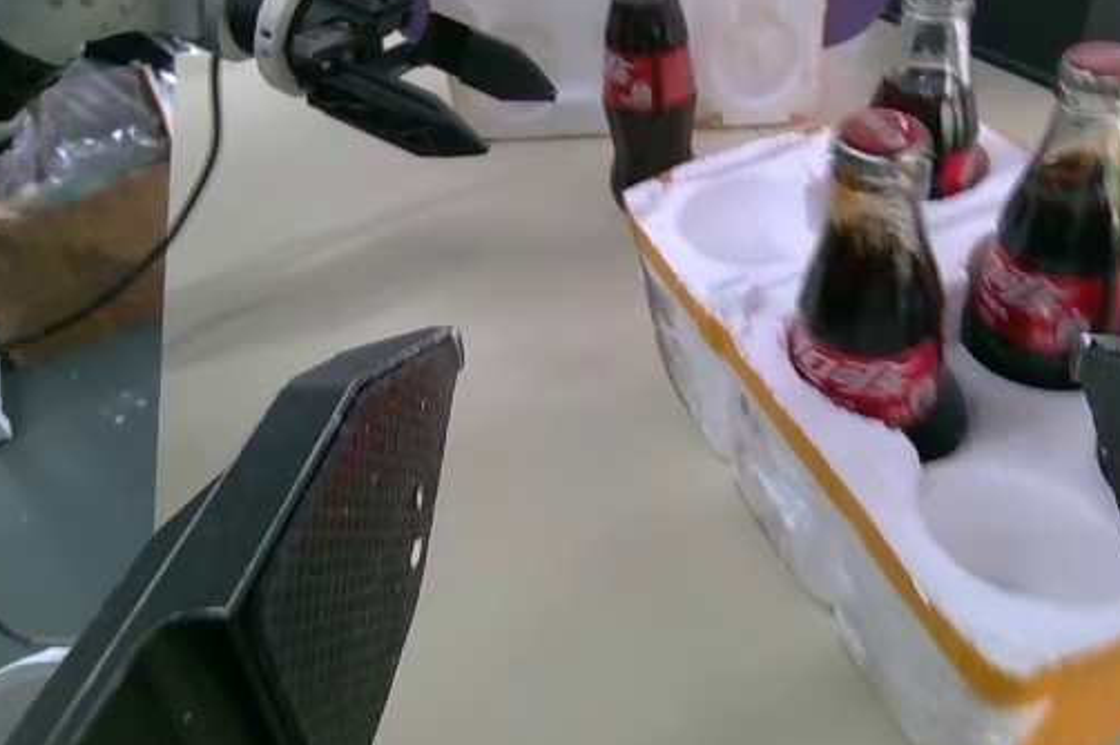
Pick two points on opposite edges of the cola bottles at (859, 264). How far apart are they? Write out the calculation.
True span ≈ 9.3 cm
Edge pixels: (840, 129), (882, 420)
Span in pixels = √((882 − 840)² + (420 − 129)²) = 294 px
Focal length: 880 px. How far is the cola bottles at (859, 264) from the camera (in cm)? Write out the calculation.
Distance from the camera = focal length × true span ÷ span in pixels = 880 × 9.3 ÷ 294 = 27.8 cm
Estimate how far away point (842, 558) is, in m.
0.283
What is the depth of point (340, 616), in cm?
6.8
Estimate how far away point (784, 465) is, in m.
0.305
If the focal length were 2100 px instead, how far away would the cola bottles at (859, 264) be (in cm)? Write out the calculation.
Distance from the camera = focal length × true span ÷ span in pixels = 2100 × 9.3 ÷ 294 = 66.4 cm
